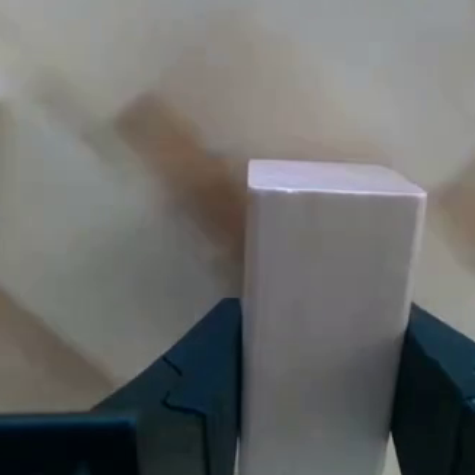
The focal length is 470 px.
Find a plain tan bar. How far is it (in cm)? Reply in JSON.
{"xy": [336, 265], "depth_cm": 7.9}
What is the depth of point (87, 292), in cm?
11.3
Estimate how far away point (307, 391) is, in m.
0.085
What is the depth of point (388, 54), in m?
0.107
